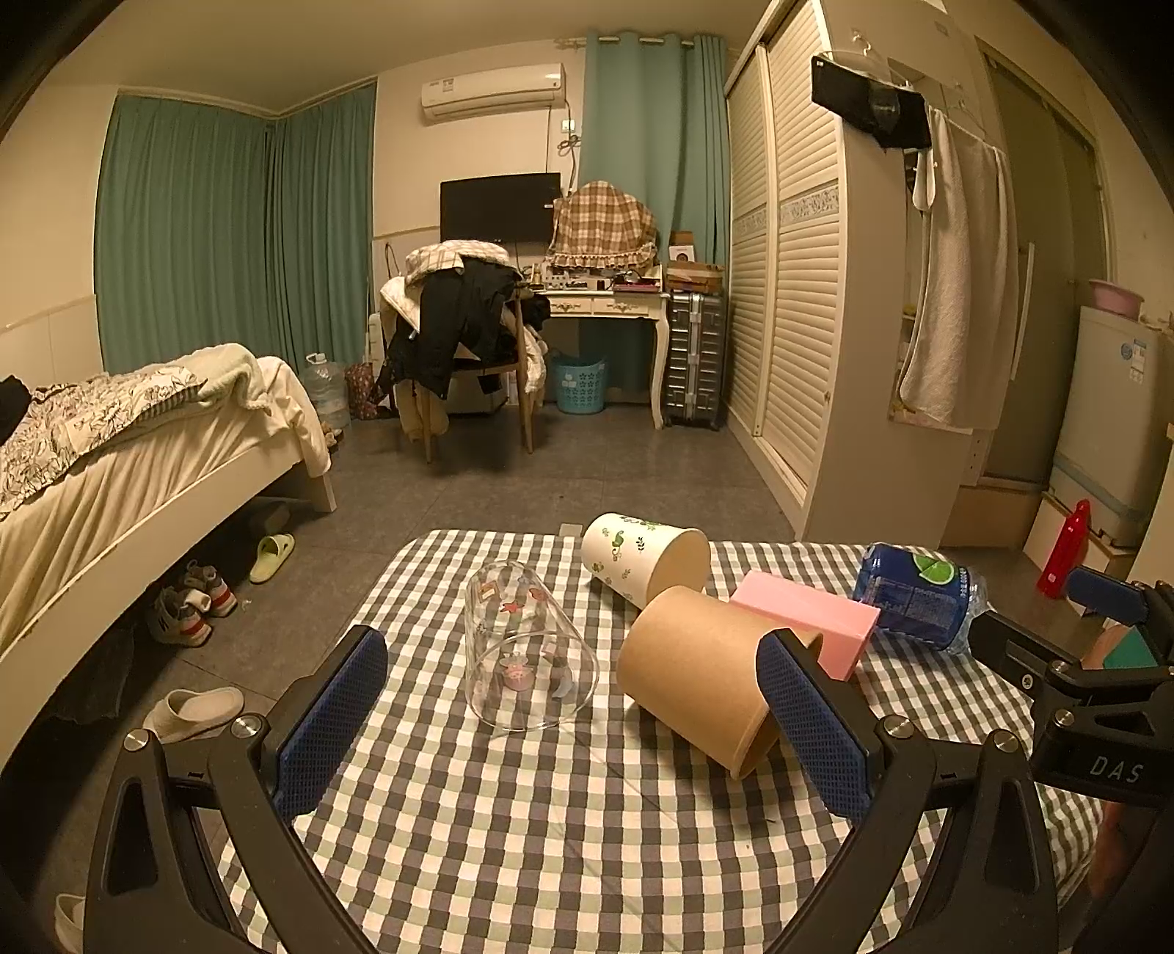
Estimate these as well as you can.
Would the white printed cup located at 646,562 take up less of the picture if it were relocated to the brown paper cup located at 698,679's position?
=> no
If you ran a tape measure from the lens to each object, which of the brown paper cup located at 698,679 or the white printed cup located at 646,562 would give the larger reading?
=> the white printed cup
